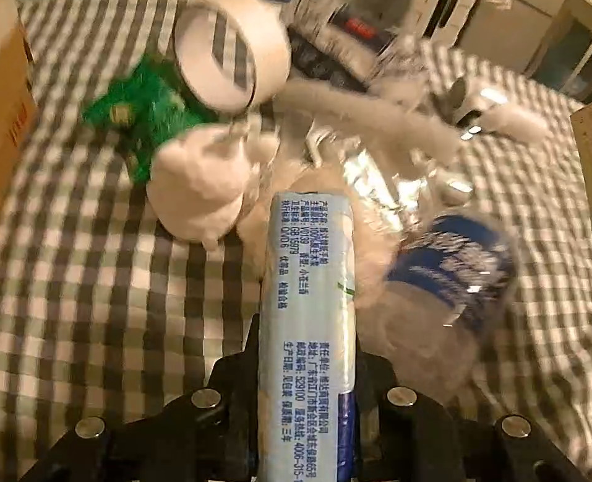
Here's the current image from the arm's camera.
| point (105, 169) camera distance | 20 centimetres |
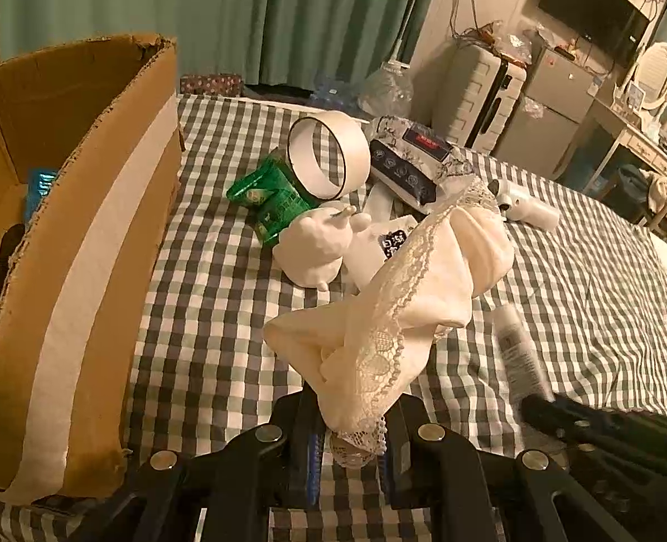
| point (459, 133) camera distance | 151 centimetres |
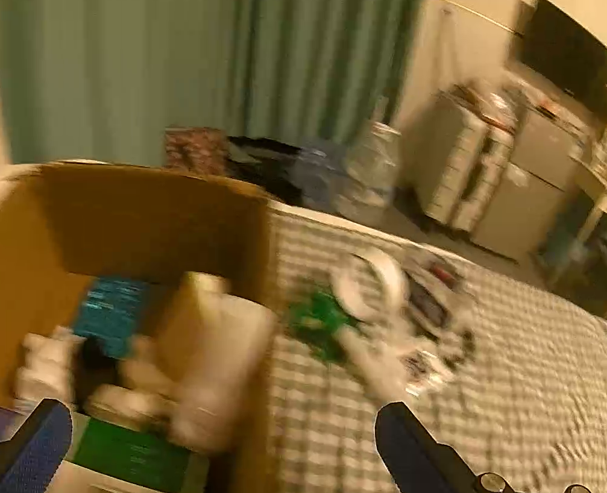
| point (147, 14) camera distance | 87 centimetres |
